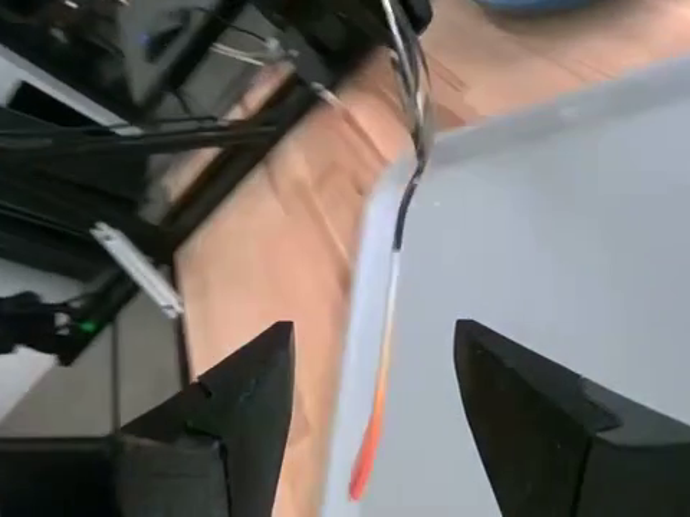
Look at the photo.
Tell me which of point (358, 151) and point (608, 150) sits nearer to the lens.
point (608, 150)
If I'm looking through this camera, how far away is point (229, 128)? Give it in cm. Number only.
58.1
Is point (53, 404) located more distant from the camera compared to the handle located at (374, 417)?
yes
Taking depth into account, what's the distance between the handle located at (374, 417) and point (53, 404)? Give it in cm. Number only.
287.8
what depth is point (311, 467) at
Give it in cm. Number only.
37.3
camera to point (352, 211) distance pls
Give it in cm. Number only.
46.2
Roughly how far is point (358, 151) from point (381, 65) in the actual scene? Give it in cm. Number only.
11.5
What distance separates point (381, 65) from the camera? Give it in cm. Number only.
53.0
